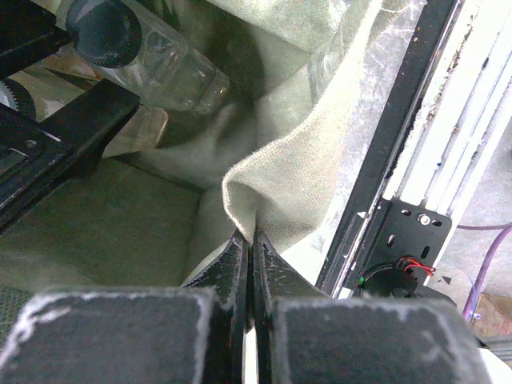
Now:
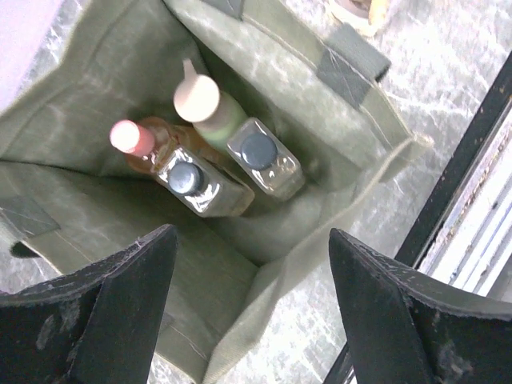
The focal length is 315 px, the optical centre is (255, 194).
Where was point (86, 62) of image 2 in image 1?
out of view
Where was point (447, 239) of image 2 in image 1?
[427, 122]
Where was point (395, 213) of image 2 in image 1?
[358, 100]
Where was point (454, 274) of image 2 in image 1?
[438, 165]
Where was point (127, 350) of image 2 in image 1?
on the gripper
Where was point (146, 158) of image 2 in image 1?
out of view
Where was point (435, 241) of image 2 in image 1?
[413, 127]
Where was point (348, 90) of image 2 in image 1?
out of view
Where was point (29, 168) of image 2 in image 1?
out of view
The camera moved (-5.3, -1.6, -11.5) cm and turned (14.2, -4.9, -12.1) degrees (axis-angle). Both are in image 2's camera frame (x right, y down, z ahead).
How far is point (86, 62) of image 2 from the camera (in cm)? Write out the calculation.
Match in image 1: out of view, so can't triangulate
Depth ≈ 23.7 cm
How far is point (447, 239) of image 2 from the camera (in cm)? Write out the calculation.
Match in image 1: (427, 122)
Lens distortion: small
Corrected for the turn = (427, 122) rotated by (-14.2, 4.9, 12.1) degrees = (465, 241)
Parallax in x = 465 - 447 = 18 px
Pixels from centre = 465 - 255 = 210 px
Depth = (focal length · move right - pixels from centre · move ahead) / parallax = (315 · (-5.3) - 210 · (-11.5)) / 18 = (-1669.5 - (-2415)) / 18 = 745.5 / 18 = 41.4 cm
